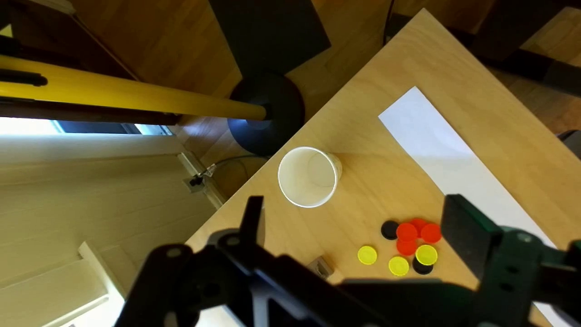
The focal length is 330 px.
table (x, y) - (359,136)
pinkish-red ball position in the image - no pinkish-red ball in view
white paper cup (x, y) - (309,176)
